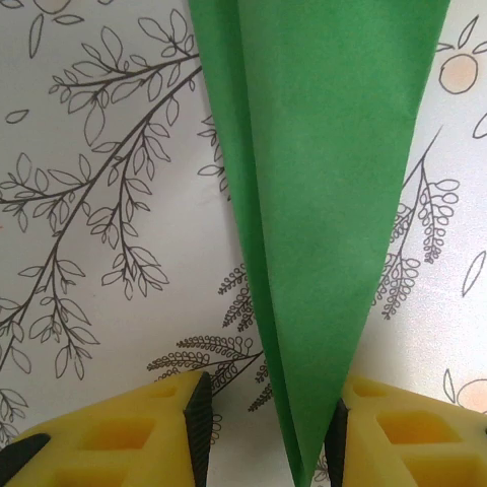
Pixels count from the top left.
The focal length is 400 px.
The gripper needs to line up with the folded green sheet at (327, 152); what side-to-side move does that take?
0.5 inches right
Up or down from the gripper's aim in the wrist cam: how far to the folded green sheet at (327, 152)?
2.1 inches up
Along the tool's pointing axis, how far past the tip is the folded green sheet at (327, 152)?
0.5 inches
